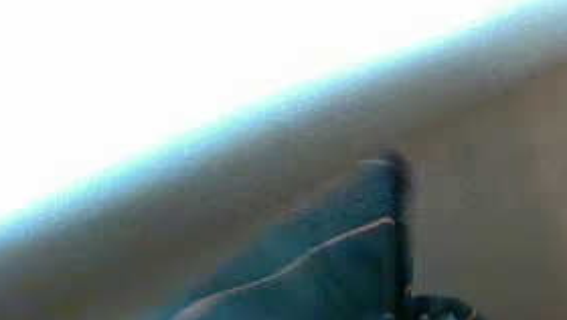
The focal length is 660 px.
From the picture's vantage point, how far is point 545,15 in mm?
404

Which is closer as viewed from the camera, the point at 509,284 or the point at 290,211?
the point at 509,284

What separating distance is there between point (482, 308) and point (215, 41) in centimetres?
21.3

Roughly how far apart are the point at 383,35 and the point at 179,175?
17.7cm

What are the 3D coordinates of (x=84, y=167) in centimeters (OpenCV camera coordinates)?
(-12.3, 0.3, 44.6)

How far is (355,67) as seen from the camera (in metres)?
0.413

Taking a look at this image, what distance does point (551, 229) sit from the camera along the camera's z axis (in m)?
0.363

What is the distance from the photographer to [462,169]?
0.401m

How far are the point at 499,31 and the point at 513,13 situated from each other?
0.050 ft

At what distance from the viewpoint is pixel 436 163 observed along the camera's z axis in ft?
1.350

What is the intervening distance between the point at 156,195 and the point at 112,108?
0.351ft

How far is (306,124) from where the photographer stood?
455 millimetres

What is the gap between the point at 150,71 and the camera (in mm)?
379

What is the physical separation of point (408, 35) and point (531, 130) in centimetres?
9.7

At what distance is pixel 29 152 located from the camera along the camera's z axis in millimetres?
423

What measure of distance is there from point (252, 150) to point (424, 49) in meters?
0.140

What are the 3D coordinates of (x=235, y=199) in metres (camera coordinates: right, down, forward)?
(-0.031, 0.027, 0.474)

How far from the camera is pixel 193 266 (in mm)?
473

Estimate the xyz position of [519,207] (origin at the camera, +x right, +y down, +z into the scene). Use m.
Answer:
(0.140, 0.029, 0.377)
